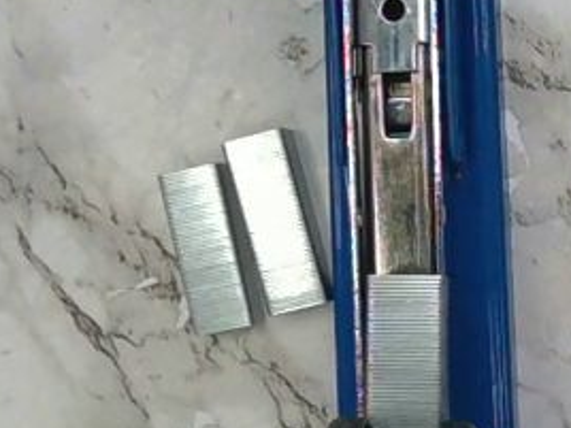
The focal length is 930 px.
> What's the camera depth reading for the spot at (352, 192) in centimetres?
The spot at (352, 192) is at a depth of 15.9cm.
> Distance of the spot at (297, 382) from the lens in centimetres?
The distance between the lens and the spot at (297, 382) is 19.2cm.
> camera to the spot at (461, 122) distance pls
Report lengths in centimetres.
The spot at (461, 122) has a depth from the camera of 16.7cm.
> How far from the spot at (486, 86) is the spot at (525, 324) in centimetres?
Straight-line distance, the spot at (525, 324) to the spot at (486, 86): 4.7cm.
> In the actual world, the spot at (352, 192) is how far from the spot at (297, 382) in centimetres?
The straight-line distance between the spot at (352, 192) and the spot at (297, 382) is 5.1cm.
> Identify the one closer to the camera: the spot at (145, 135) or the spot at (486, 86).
Comparing the spot at (145, 135) and the spot at (486, 86), the smaller distance from the camera belongs to the spot at (486, 86).
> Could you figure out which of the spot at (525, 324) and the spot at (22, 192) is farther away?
Comparing the spot at (22, 192) and the spot at (525, 324), the more distant object is the spot at (22, 192).
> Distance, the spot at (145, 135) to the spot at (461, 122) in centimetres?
Taking depth into account, the spot at (145, 135) and the spot at (461, 122) are 6.7cm apart.
